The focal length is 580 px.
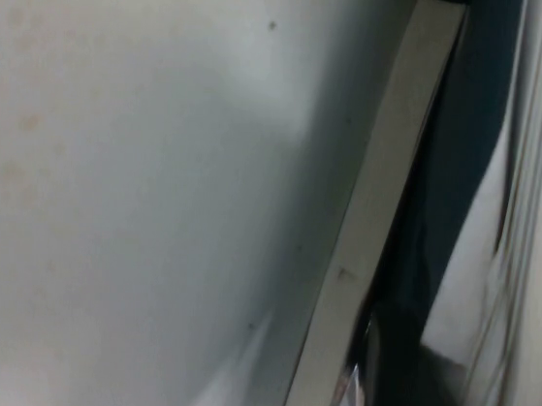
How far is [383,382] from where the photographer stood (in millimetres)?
82

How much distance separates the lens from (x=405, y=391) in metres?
0.08

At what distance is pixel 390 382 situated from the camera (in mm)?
83

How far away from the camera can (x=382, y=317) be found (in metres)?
0.10

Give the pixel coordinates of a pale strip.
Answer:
(381, 203)
